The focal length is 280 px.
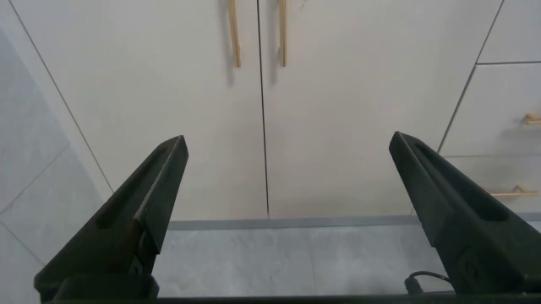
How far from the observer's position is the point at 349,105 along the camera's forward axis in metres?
0.576

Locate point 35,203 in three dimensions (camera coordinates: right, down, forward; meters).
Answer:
(-0.462, 0.088, 0.523)

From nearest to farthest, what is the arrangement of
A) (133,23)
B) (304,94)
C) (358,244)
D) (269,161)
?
(133,23) < (304,94) < (269,161) < (358,244)

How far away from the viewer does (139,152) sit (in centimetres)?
63.5

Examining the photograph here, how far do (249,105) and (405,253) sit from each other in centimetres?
64.0

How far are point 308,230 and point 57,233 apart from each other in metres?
0.659

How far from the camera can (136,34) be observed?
478 millimetres

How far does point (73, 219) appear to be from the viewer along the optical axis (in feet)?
2.032

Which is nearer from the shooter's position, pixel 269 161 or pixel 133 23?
pixel 133 23

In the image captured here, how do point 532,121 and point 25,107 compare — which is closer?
point 25,107

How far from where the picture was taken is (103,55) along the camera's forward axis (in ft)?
1.634

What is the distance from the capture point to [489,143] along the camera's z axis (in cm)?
65.7

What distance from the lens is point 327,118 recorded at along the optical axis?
59.5 cm

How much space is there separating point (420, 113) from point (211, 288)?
27.07 inches

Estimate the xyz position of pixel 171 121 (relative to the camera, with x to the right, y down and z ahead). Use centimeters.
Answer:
(-21.5, -8.1, 58.9)

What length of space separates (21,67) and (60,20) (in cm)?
12.8

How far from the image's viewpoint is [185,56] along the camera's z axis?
0.504m
